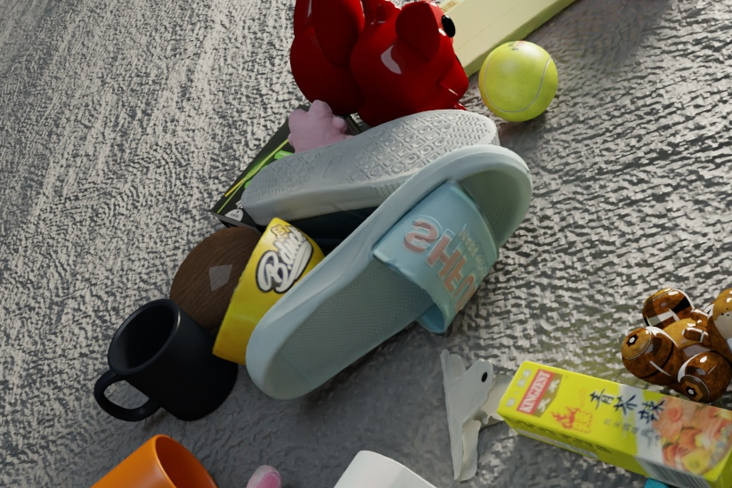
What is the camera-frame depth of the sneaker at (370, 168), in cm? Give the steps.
Opposite edges: (248, 215), (497, 129)
Physical span across the line of sight ≈ 21.4 cm
Span in the image = √((497 - 248)² + (215 - 129)²) = 263 px
Focal length ≈ 820 px
Depth = focal length · physical span / span in the image = 820 · 21.4 / 263 = 66.7 cm
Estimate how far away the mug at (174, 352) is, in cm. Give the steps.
Opposite edges: (95, 381), (235, 381)
Physical span across the line of sight ≈ 11.4 cm
Span in the image = 235 - 95 = 140 px
Depth = focal length · physical span / span in the image = 820 · 11.4 / 140 = 66.8 cm
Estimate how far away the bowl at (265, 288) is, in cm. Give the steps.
Opposite edges: (302, 231), (212, 351)
Physical span across the line of sight ≈ 11.8 cm
Span in the image = √((302 - 212)² + (351 - 231)²) = 150 px
Depth = focal length · physical span / span in the image = 820 · 11.8 / 150 = 64.5 cm
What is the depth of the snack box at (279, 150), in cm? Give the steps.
Opposite edges: (225, 225), (348, 115)
Physical span across the line of sight ≈ 16.3 cm
Span in the image = √((348 - 225)² + (225 - 115)²) = 165 px
Depth = focal length · physical span / span in the image = 820 · 16.3 / 165 = 81.0 cm
